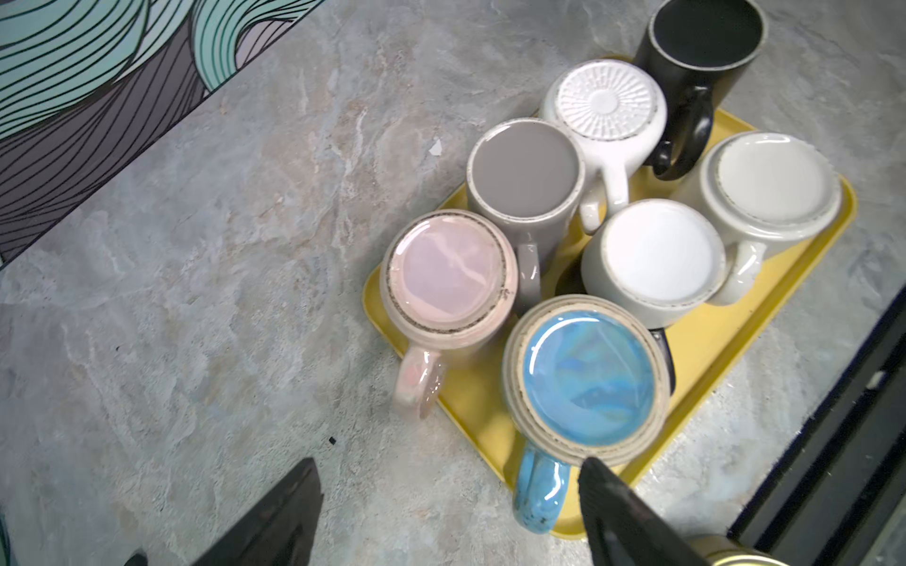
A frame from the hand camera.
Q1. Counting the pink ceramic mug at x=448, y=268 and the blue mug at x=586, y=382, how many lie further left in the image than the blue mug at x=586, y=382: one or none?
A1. One

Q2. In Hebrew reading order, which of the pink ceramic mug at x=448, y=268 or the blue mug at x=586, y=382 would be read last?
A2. The pink ceramic mug

